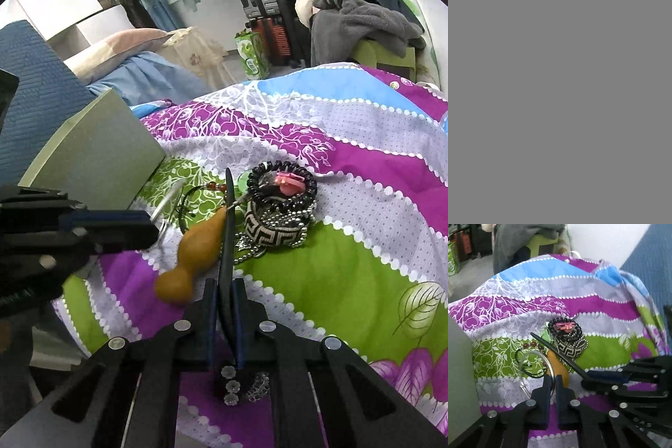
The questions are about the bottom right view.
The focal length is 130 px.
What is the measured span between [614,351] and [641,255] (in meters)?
0.300

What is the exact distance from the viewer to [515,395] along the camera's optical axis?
0.143 metres

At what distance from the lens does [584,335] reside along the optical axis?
0.223 meters

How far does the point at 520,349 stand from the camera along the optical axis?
0.605 feet

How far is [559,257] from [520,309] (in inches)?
8.98

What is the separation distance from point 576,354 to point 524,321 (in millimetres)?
96

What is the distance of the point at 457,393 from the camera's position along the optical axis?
8.2 cm

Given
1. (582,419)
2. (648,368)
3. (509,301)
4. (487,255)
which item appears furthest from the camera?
(487,255)

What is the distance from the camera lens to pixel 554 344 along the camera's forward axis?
19.2 cm

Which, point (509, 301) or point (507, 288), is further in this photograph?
point (507, 288)

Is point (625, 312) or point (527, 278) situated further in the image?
point (625, 312)

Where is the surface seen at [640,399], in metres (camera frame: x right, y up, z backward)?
(0.084, -0.063, -0.096)

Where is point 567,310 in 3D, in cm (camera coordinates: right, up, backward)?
(1.5, 4.8, -23.4)

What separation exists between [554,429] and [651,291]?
1.261 feet

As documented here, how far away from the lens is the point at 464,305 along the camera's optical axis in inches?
6.64

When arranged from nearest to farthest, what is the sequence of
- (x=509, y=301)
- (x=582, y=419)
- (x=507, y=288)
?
(x=582, y=419) < (x=509, y=301) < (x=507, y=288)

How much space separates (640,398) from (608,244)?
1.901 feet

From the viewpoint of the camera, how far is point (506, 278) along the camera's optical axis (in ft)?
0.811

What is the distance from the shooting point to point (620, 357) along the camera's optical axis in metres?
0.220

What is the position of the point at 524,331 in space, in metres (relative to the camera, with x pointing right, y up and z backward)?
(-0.057, 0.008, -0.195)

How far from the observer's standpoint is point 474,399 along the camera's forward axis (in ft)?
0.380

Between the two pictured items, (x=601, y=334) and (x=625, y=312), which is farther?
(x=625, y=312)

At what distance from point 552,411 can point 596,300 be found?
0.241 meters
